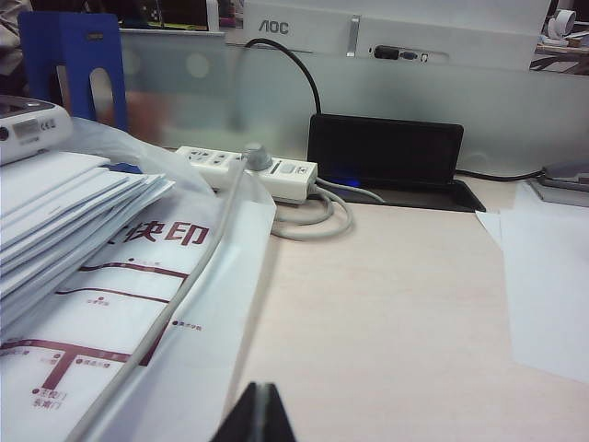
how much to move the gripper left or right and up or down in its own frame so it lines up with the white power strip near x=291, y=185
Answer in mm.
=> left 8 mm, then down 127 mm
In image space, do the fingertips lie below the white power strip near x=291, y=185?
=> yes
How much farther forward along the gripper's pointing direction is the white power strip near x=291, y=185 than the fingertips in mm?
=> 400 mm
